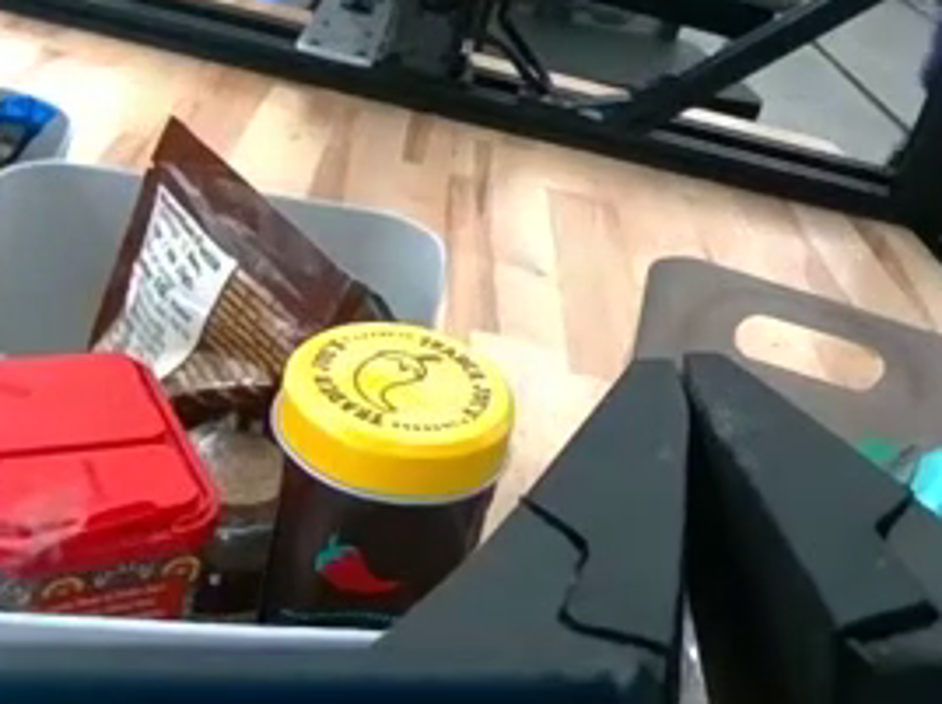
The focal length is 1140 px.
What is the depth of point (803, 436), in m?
0.086
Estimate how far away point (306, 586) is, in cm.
22.6
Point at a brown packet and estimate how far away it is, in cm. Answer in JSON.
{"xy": [225, 285], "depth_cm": 27.7}
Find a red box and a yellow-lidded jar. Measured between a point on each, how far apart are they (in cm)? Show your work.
Red box: at (78, 506), depth ≈ 20.4 cm
Yellow-lidded jar: at (397, 408), depth ≈ 22.1 cm
Difference in the image plane ≈ 5.7 cm
Depth difference = 22.1 - 20.4 = 1.7 cm
Total distance = √(difference in the image plane² + depth difference²) = √(5.7² + 1.7²) = 5.9 cm
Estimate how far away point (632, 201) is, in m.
0.693
